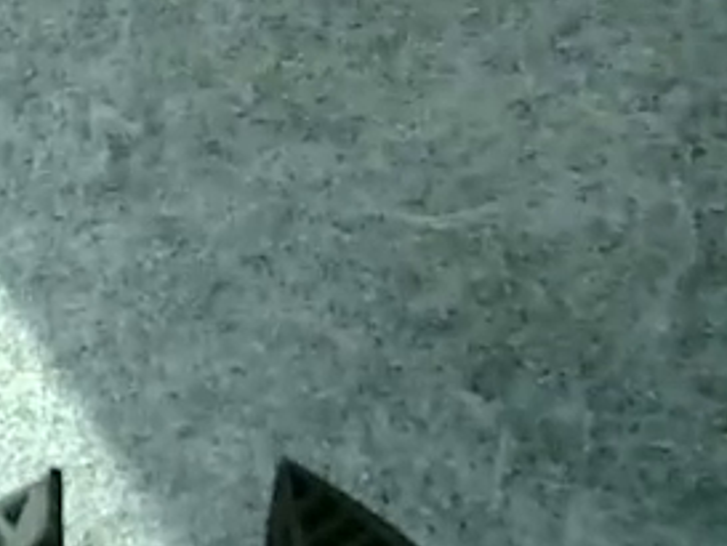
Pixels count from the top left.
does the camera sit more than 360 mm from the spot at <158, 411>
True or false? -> false
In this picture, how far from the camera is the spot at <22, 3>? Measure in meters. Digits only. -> 0.247
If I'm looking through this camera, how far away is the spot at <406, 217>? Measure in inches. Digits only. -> 8.9
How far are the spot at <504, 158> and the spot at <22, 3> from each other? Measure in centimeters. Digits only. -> 10.5
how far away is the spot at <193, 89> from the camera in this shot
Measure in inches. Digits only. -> 9.3
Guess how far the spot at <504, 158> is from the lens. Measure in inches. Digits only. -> 8.9
